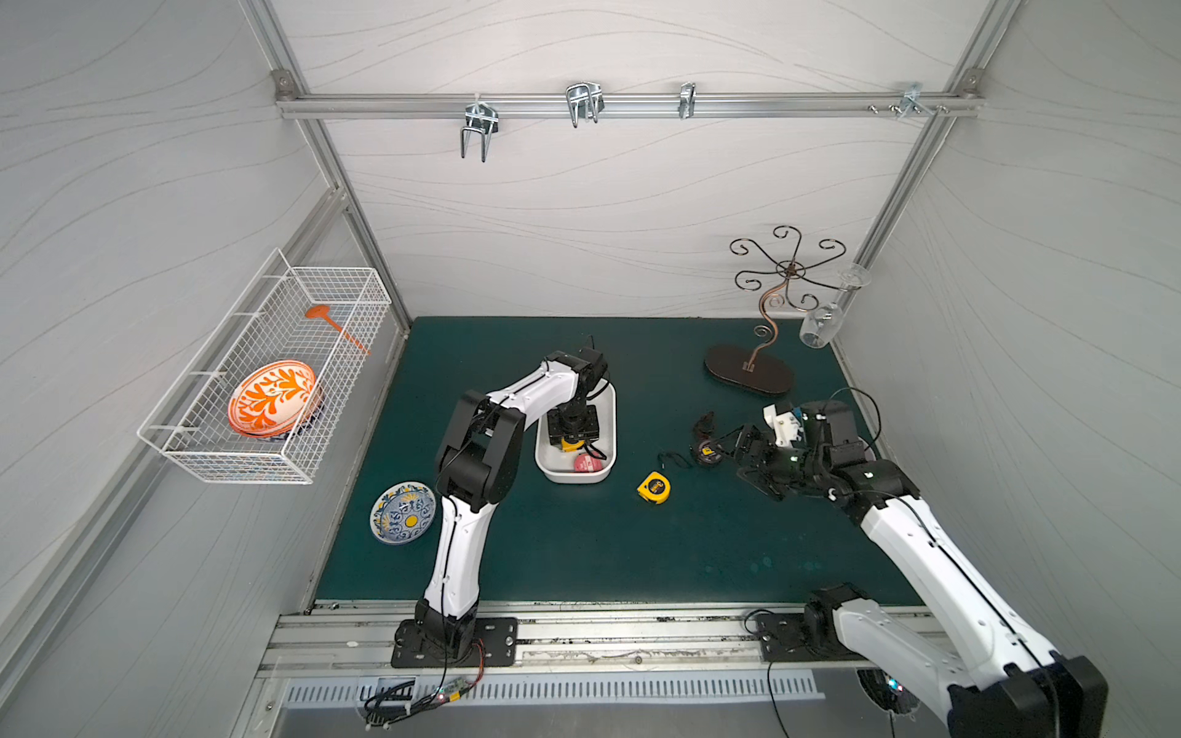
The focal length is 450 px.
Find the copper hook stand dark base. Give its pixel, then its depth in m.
(759, 366), 1.110 m
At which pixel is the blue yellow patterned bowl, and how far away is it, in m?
(406, 509), 0.884 m
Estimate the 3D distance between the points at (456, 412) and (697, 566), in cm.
53.9
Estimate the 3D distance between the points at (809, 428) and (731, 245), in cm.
45.2
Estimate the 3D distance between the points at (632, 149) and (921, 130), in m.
0.574
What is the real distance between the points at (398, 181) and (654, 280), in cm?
63.7
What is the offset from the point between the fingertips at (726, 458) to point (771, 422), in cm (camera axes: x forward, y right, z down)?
-3.1, 6.7, -6.8
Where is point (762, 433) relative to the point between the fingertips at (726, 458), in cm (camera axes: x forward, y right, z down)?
-8.2, 3.4, -5.7
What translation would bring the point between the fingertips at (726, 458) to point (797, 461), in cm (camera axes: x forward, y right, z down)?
-12.7, 7.0, -2.3
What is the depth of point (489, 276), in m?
1.134
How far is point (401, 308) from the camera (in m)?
1.191
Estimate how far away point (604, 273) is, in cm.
114.0
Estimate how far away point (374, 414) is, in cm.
109.4
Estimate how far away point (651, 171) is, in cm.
94.0
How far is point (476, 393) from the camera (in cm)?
60.0
